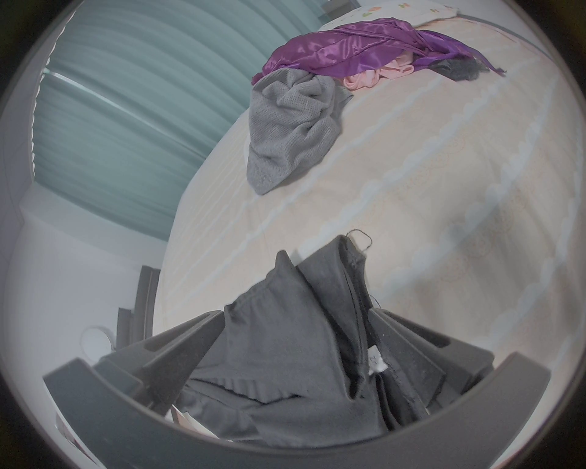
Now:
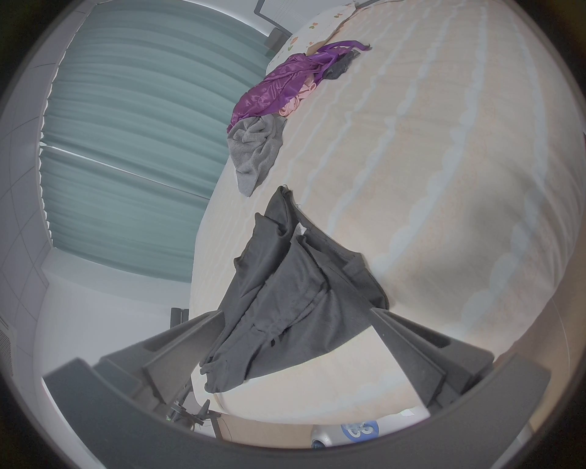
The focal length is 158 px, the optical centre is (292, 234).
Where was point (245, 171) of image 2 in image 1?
[266, 155]
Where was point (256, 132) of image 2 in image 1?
[307, 95]
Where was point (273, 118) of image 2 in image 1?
[334, 85]
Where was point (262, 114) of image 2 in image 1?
[320, 73]
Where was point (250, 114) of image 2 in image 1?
[300, 65]
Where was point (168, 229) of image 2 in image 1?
[154, 181]
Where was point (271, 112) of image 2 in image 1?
[333, 75]
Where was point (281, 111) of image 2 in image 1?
[347, 80]
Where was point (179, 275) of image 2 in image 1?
[157, 232]
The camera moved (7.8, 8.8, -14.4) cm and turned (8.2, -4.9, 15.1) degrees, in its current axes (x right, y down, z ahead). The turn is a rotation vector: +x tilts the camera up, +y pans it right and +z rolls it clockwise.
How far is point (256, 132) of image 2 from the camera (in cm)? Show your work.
Same point in image 1: (307, 95)
Lens distortion: too large to triangulate
Depth by eye ≈ 34.1 cm
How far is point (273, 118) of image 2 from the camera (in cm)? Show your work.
Same point in image 1: (334, 85)
Lens distortion: too large to triangulate
Depth by eye ≈ 37.0 cm
